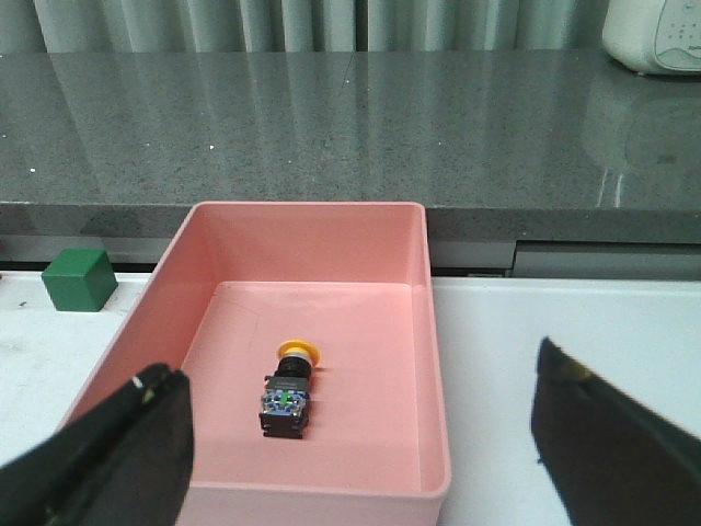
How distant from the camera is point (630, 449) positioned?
80 millimetres

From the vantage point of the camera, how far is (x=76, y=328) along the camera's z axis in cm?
56.5

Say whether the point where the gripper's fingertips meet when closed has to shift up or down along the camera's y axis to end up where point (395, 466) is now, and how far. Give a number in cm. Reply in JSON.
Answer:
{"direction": "down", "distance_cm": 13.4}

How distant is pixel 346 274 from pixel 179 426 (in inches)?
19.27

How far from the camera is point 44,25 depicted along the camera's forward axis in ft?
3.716

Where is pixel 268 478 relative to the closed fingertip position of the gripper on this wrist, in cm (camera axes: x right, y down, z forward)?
(-6.2, 14.1, 29.4)

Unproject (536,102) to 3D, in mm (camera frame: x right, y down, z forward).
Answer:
(286, -223, 820)

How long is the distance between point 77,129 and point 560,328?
0.685m

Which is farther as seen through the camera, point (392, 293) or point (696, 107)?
point (696, 107)

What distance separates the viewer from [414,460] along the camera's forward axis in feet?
1.375

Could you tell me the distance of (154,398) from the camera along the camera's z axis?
0.328 ft

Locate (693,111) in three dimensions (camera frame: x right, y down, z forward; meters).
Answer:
(0.492, -0.197, 0.772)

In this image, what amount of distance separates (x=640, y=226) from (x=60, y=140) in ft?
2.371

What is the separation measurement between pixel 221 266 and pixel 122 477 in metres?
0.526

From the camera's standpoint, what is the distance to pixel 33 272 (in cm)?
64.8

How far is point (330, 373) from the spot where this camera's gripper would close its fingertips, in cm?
39.1

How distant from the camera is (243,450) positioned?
1.417 ft

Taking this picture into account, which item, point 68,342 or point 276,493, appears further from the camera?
point 68,342

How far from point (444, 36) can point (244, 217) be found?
0.718 metres

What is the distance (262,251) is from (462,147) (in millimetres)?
294

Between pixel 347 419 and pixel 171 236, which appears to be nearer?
pixel 347 419

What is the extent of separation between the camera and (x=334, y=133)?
2.435 feet

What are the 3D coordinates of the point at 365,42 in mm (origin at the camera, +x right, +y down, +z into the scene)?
(38, -428, 1115)

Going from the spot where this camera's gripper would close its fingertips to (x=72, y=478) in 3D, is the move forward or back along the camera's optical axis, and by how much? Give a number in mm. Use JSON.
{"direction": "back", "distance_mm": 42}

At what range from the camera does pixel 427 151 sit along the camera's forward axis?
0.682 metres

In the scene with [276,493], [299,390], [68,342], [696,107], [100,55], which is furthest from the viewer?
[100,55]

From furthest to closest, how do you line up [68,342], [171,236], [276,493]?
1. [171,236]
2. [68,342]
3. [276,493]
